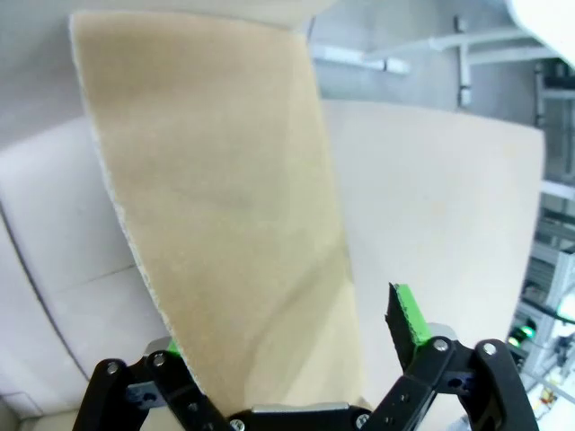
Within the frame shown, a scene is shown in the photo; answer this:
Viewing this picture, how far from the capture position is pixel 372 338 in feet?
1.175

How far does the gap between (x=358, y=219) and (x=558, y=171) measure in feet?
8.637

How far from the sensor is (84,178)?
0.204 metres

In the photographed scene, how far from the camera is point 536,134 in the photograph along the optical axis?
395mm

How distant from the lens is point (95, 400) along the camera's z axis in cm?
7.4

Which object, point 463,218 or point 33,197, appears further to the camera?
point 463,218

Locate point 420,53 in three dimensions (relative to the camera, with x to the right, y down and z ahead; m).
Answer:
(0.599, -0.763, 1.256)

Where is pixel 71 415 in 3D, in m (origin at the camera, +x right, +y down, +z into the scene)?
(-0.218, 0.195, 0.237)

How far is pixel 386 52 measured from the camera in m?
1.084

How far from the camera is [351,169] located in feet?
0.958

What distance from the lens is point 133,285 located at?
23.6 cm

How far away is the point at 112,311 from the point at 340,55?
1.195m

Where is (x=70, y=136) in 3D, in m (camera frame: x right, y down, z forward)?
(-0.156, -0.062, 0.194)

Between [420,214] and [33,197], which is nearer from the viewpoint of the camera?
[33,197]

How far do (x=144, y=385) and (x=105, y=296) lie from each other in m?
0.173

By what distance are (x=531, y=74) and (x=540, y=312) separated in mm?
1618

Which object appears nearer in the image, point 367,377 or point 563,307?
point 367,377

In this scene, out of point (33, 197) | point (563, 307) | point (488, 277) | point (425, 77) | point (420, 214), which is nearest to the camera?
point (33, 197)

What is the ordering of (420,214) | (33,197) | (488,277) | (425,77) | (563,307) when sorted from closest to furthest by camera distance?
1. (33,197)
2. (420,214)
3. (488,277)
4. (563,307)
5. (425,77)

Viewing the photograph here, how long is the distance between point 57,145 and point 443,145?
0.364 m

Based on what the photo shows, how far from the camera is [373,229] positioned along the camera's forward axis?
31.8 centimetres

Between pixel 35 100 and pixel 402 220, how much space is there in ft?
1.159

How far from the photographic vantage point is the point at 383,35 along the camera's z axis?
118.9cm
